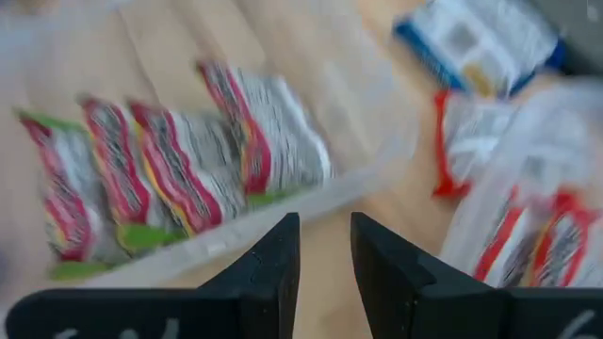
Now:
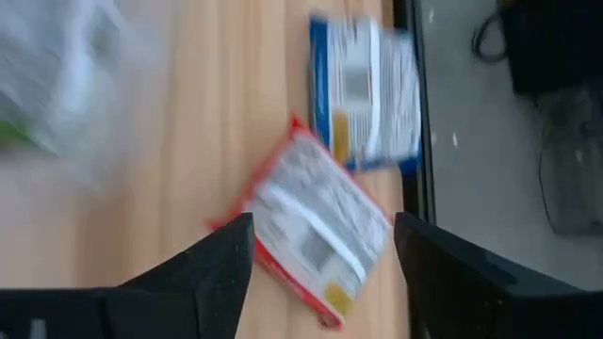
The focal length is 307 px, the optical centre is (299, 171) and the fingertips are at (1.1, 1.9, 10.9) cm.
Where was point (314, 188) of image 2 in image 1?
[486, 127]
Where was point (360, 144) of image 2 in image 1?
[502, 74]
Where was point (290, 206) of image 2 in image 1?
[478, 148]
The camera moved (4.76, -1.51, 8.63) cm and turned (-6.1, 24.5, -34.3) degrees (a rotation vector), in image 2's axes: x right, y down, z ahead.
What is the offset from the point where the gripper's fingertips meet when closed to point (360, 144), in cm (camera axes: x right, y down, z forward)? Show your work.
In image 1: (502, 74)
Lens distortion: small, but there's too little parallax to triangulate reliably
Estimated depth ≈ 26.8 cm
Right of the camera = (x − centre x) × depth ÷ focal length = (360 − 299) × 26.8 ÷ 307 = 5.3 cm
Down from the camera = (y − centre y) × depth ÷ focal length = (144 − 171) × 26.8 ÷ 307 = -2.4 cm
Offset = (right, down, depth) − fingertips = (5.3, -2.4, 26.8) − (1.1, 1.9, 10.9) = (4.2, -4.3, 15.9) cm
Between the fingers? no
